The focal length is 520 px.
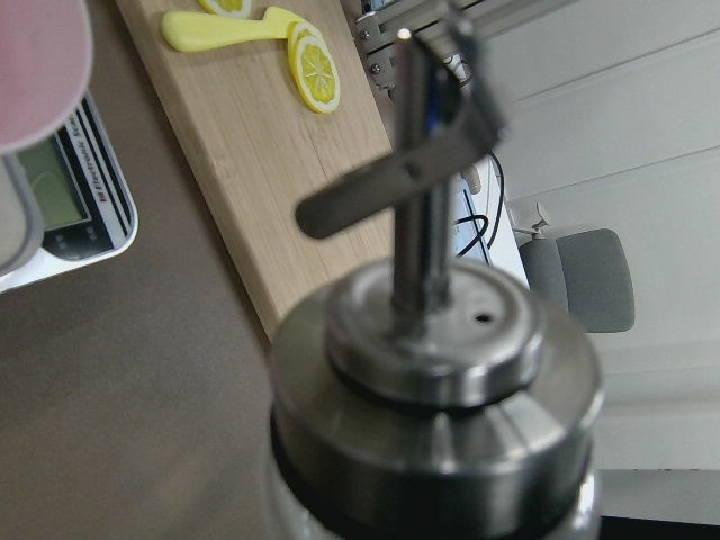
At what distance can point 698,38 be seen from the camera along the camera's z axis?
1912 millimetres

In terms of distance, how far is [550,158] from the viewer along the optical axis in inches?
90.28

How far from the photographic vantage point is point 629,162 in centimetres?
215.9

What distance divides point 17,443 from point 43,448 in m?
0.010

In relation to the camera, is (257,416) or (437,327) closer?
(437,327)

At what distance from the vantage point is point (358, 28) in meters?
0.509

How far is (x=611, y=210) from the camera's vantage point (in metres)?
2.253

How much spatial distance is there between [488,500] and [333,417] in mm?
43

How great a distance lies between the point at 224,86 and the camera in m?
0.318

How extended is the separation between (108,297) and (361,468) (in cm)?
17.3

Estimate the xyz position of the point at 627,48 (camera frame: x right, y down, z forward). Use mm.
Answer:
(1034, -854, 2018)

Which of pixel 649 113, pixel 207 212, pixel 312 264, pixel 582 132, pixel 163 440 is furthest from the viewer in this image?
pixel 582 132

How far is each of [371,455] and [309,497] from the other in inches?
1.12

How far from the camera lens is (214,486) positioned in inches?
10.88

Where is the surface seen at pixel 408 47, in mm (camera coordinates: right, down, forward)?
(11, -52, 122)

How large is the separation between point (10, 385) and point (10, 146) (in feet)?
0.462

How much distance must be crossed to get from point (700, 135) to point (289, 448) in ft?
7.766

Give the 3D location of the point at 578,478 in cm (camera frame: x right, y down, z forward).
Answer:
(5.9, 5.7, 14.0)

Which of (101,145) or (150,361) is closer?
(101,145)

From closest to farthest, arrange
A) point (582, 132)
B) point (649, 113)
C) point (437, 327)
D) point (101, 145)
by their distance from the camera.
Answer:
point (437, 327) → point (101, 145) → point (649, 113) → point (582, 132)

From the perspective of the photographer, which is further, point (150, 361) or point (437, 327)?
point (150, 361)

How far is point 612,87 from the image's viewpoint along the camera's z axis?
208.9 cm

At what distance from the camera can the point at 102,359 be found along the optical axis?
23.9cm
